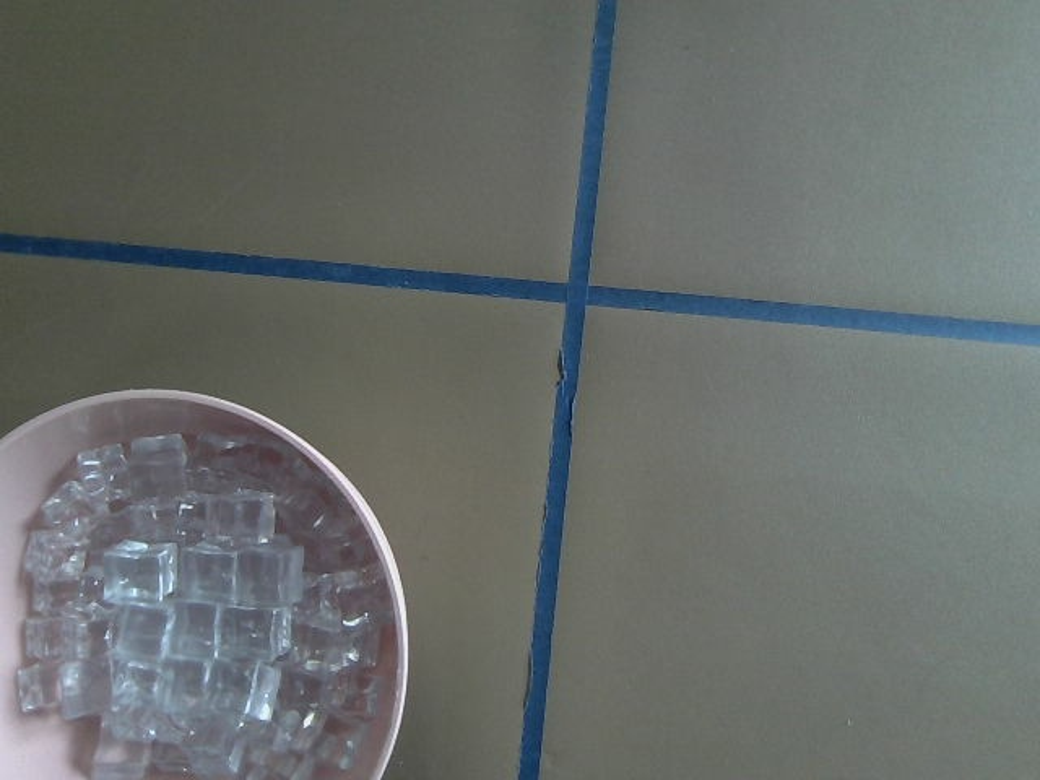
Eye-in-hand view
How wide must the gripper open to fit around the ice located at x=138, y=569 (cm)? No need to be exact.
3 centimeters
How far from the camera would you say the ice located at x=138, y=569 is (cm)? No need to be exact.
32 centimeters
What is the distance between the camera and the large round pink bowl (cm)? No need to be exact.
33 centimeters
